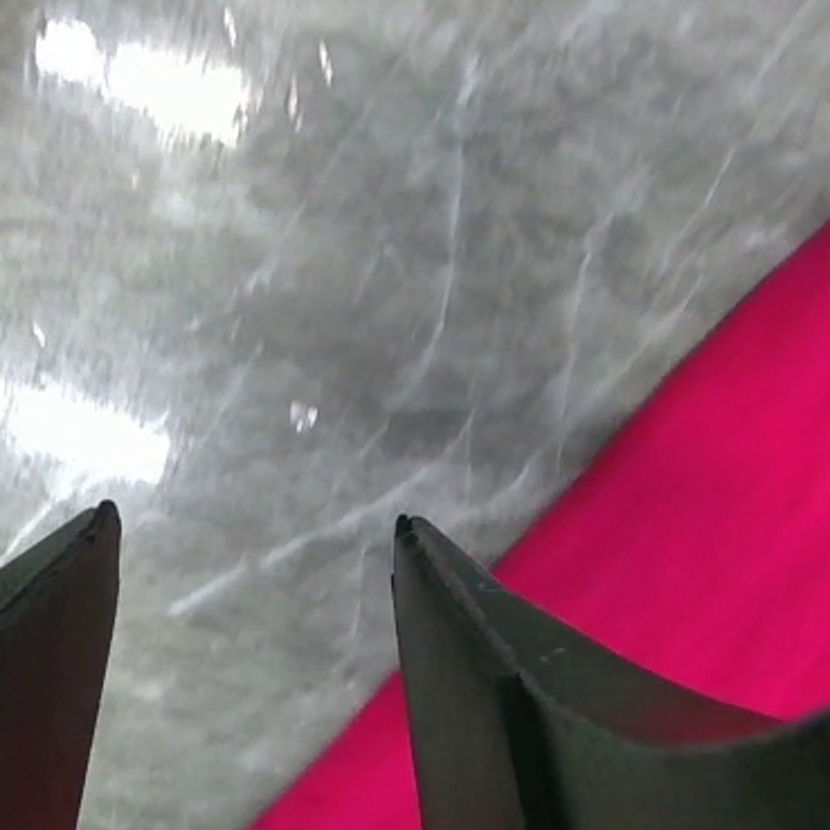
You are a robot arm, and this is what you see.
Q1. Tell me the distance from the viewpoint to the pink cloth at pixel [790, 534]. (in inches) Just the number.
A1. 9.0

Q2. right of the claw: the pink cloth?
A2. yes

